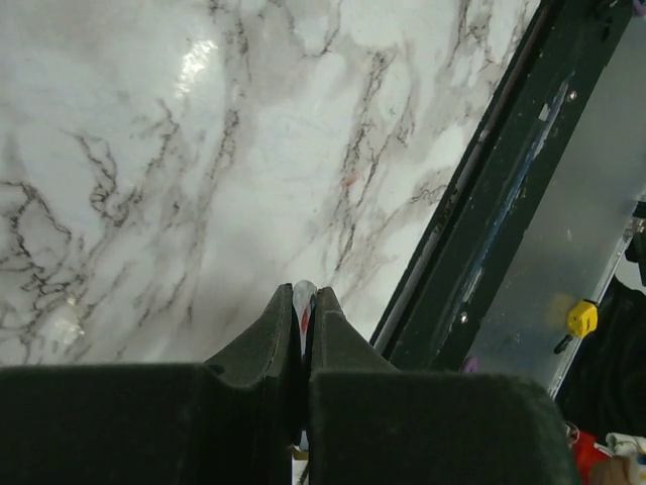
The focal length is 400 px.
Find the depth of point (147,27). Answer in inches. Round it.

6 inches

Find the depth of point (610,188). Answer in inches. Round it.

22 inches

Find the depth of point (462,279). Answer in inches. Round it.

14 inches

